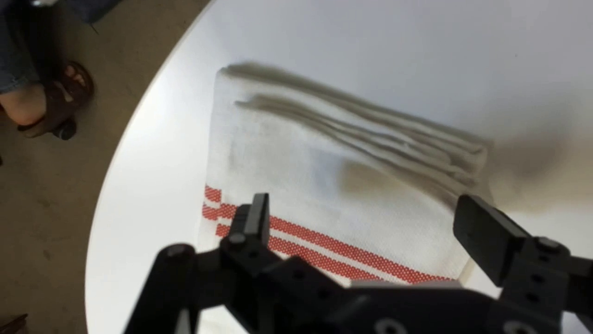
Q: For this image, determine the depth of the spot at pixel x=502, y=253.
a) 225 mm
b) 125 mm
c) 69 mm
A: b
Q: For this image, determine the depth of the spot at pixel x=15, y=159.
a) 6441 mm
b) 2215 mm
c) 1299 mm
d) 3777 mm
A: c
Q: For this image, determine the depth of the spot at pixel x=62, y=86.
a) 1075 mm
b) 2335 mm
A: a
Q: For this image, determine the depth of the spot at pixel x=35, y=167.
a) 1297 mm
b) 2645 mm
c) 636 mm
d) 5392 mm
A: a
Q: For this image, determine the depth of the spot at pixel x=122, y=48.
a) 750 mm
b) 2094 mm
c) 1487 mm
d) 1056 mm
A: d
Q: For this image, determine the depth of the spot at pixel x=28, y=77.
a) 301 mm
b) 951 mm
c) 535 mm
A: b
